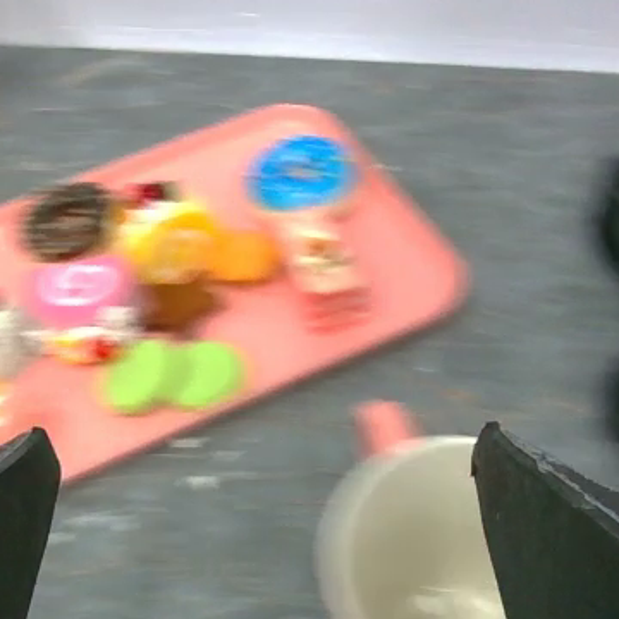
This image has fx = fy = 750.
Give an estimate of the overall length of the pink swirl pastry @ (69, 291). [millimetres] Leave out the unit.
61
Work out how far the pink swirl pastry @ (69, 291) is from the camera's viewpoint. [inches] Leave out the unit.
15.7
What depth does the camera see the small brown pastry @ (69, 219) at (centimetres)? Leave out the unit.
44.4
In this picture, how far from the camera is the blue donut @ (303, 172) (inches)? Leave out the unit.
17.5
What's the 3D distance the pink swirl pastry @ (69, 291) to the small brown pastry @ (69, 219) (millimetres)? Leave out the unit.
66
